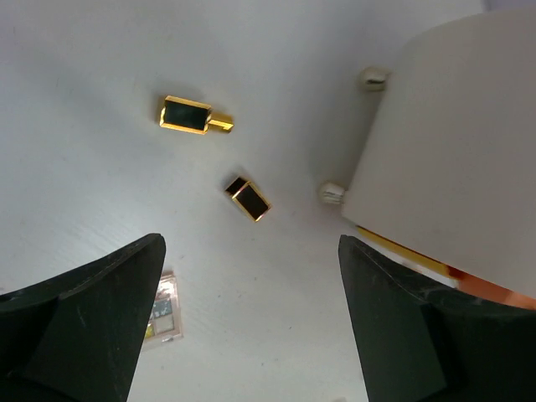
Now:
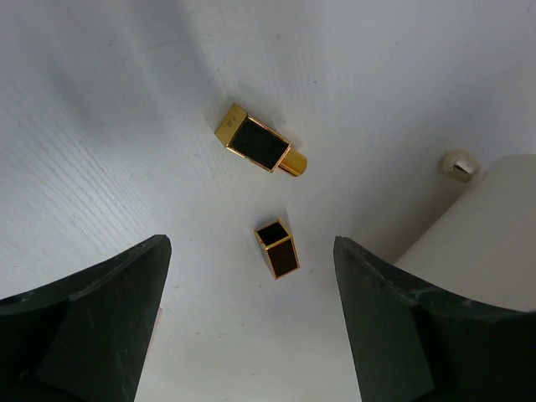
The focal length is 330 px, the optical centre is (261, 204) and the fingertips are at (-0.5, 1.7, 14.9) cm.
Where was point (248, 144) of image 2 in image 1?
[177, 117]
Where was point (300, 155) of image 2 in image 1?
[225, 114]
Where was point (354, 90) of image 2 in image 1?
[248, 52]
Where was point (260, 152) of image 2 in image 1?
[189, 120]
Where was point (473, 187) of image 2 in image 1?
[387, 88]
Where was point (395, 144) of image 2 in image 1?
[307, 82]
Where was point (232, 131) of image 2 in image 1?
[161, 112]
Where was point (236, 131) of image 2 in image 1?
[163, 110]
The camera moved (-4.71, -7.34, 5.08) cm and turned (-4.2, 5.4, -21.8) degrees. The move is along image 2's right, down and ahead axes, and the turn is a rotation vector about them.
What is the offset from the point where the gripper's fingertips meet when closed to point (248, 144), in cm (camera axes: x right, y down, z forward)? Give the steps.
In image 1: (177, 117)
Lens distortion: small
Without the rotation = (177, 117) rotated by (4.2, -5.4, 21.8) degrees = (187, 56)
Parallax in y = 56 - 144 = -88 px
Pixels from centre = 56 - 204 = -148 px
Depth = (focal length · move down - pixels from centre · move ahead) / parallax = (330 · (-7.34) - (-148) · 5.08) / (-88) = (-2422.2 - (-751.84)) / (-88) = -1670.36 / (-88) = 19.0 cm
Right of the camera = (x - centre x) · depth / focal length = (248 - 261) · 19.0 / 330 = -0.7 cm
Down from the camera = (y - centre y) · depth / focal length = (144 - 204) · 19.0 / 330 = -3.5 cm
From the fingertips = (right, down, depth) - fingertips = (-0.7, -3.5, 19.0) - (-0.5, 1.7, 14.9) = (-0.2, -5.2, 4.1) cm
Between the fingers? no
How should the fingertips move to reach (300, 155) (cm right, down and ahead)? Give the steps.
In image 1: (225, 114)
Lens distortion: small
Without the rotation = (225, 114) rotated by (4.2, -5.4, 21.8) degrees = (235, 74)
Parallax in y = 74 - 155 = -81 px
Pixels from centre = 74 - 204 = -130 px
Depth = (focal length · move down - pixels from centre · move ahead) / parallax = (330 · (-7.34) - (-130) · 5.08) / (-81) = (-2422.2 - (-660.4)) / (-81) = -1761.8 / (-81) = 21.8 cm
Right of the camera = (x - centre x) · depth / focal length = (300 - 261) · 21.8 / 330 = 2.6 cm
Down from the camera = (y - centre y) · depth / focal length = (155 - 204) · 21.8 / 330 = -3.2 cm
From the fingertips = (right, down, depth) - fingertips = (2.6, -3.2, 21.8) - (-0.5, 1.7, 14.9) = (3.1, -4.9, 6.9) cm
Between the fingers? no
